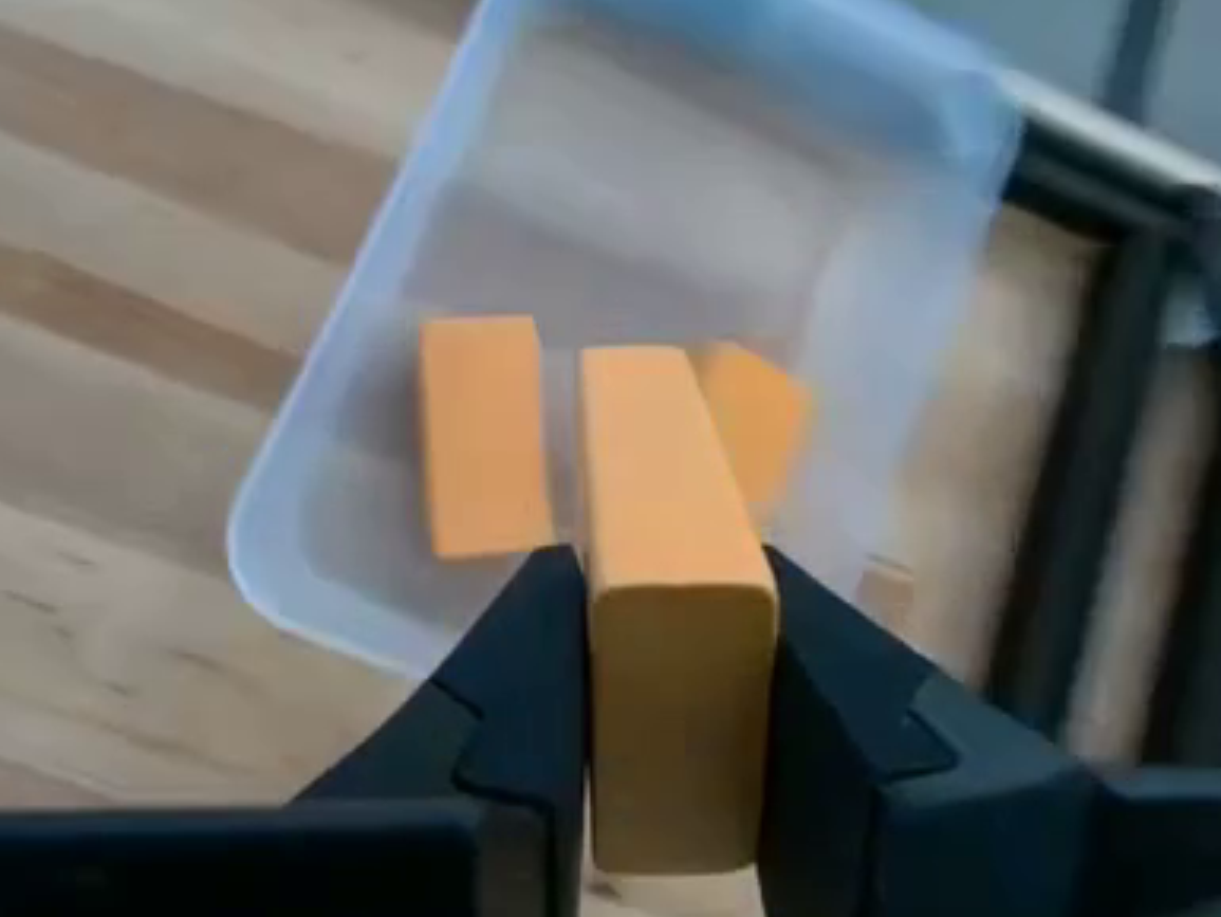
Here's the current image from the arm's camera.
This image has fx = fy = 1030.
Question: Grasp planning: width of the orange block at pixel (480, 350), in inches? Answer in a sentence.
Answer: The estimated width of the orange block at pixel (480, 350) is 1.2 in.

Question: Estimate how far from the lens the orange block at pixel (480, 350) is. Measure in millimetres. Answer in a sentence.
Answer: Along the camera's viewing axis, the orange block at pixel (480, 350) is 267 mm out.

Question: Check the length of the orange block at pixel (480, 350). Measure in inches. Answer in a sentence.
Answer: Taking its longest dimension, the orange block at pixel (480, 350) measures about 2.4 in.

